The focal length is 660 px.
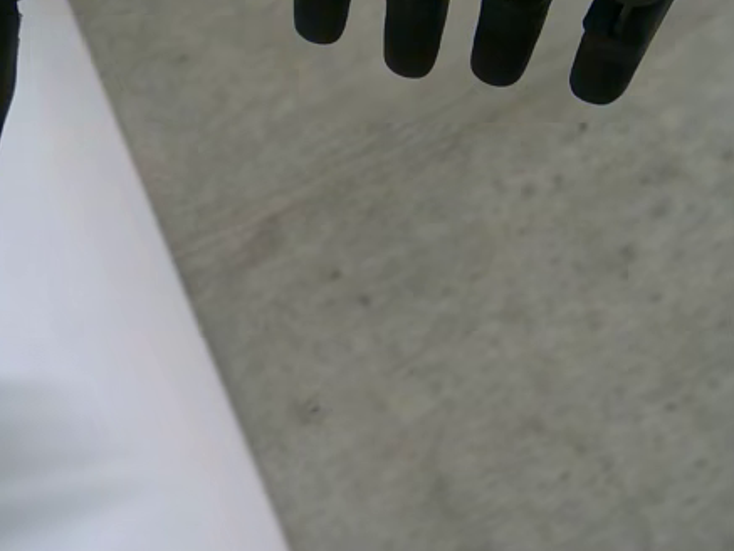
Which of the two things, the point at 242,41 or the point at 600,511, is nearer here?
the point at 600,511

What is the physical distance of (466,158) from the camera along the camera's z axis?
66.7 cm

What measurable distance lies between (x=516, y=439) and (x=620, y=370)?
0.359ft

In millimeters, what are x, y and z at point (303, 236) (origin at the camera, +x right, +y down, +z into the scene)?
(-66, -40, 679)

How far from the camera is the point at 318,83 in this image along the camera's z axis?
2.323ft

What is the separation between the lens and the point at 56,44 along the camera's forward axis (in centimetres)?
65.8

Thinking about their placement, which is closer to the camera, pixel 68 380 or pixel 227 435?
pixel 68 380

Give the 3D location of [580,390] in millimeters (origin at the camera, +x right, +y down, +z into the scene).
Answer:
(189, 103, 610)

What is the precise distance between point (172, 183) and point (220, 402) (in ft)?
0.820

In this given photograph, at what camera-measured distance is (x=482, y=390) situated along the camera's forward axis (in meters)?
0.623

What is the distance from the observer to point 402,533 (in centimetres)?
61.0

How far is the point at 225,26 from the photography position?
74.0 centimetres

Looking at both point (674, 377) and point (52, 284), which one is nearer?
point (52, 284)

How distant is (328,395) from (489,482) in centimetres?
16.9

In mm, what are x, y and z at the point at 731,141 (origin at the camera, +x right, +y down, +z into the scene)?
(324, -119, 632)

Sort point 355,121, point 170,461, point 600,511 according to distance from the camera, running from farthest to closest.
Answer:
1. point 355,121
2. point 600,511
3. point 170,461

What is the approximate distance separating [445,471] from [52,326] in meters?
0.378

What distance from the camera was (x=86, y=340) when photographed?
1.394 feet

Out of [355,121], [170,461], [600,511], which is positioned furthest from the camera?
[355,121]

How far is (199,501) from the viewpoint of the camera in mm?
476

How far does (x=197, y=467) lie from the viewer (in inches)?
19.74

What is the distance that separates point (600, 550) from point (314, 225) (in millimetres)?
396

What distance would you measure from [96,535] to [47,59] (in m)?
0.474
